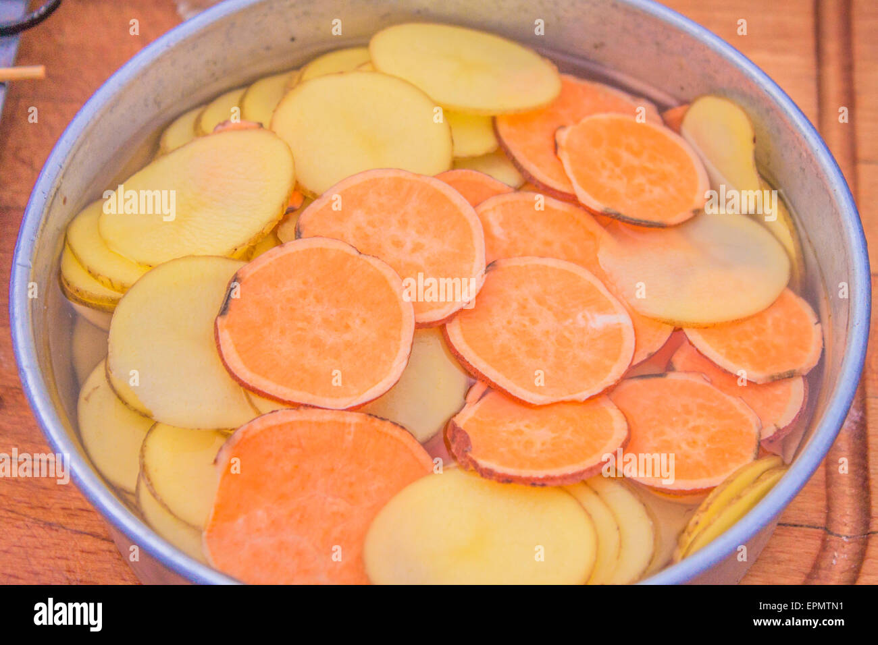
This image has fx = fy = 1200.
Find the true width of the orange sweet potato slice at (x=306, y=495). [centimeters] Roughly is fine. Write numbers in words.
Answer: seven centimetres
distance camera the orange sweet potato slice at (x=306, y=495)
[centimeters] Roughly is fine. Write numbers in words.
Answer: thirty-eight centimetres
What's the end-to-end length of the yellow potato slice at (x=479, y=534) in centimeters? Roughly is fine. Write numbers in words.
Answer: seven centimetres
how far is it the orange sweet potato slice at (x=306, y=495) to the yellow potato slice at (x=479, y=534)
[centimeters] Roughly is fine. Write numbers in words.
Answer: six centimetres
Depth estimate for the yellow potato slice at (x=479, y=534), please. [centimeters] Roughly is fine. Write numbers in words.
Answer: thirty-eight centimetres
